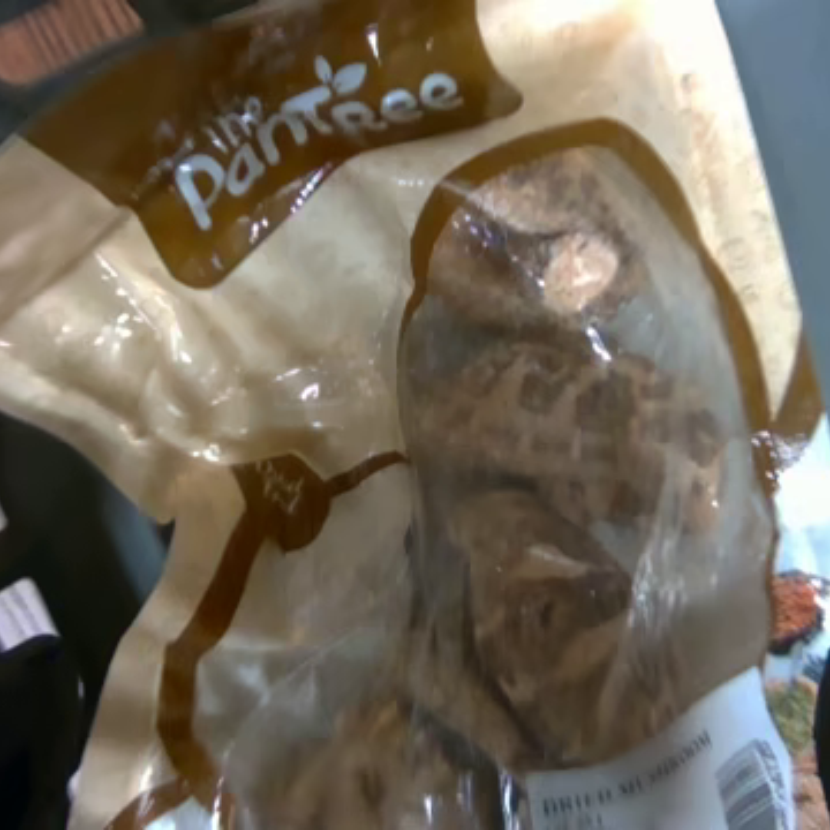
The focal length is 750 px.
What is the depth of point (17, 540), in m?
0.138
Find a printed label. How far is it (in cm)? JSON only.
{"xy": [702, 780], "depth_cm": 11.5}
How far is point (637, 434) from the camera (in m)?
0.121
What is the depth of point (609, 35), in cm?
12.5
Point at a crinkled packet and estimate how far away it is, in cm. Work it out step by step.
Position in the image: (358, 268)
Endpoints: (10, 414), (815, 414)
Size in the image = 815 - 10 = 805 px
Real size ~ 14.6 cm
Depth = focal length * real size / size in the image = 750 * 14.6 / 805 = 13.6 cm
